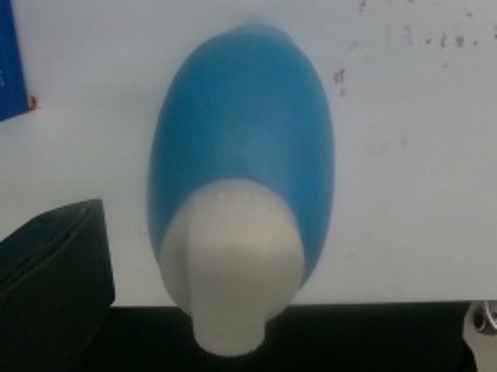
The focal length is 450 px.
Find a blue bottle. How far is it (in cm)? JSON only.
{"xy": [241, 173], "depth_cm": 10.8}
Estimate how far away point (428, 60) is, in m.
0.271
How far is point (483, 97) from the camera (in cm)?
28.0
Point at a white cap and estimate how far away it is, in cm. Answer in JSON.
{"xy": [231, 249], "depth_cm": 9.6}
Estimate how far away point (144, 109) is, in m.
0.274
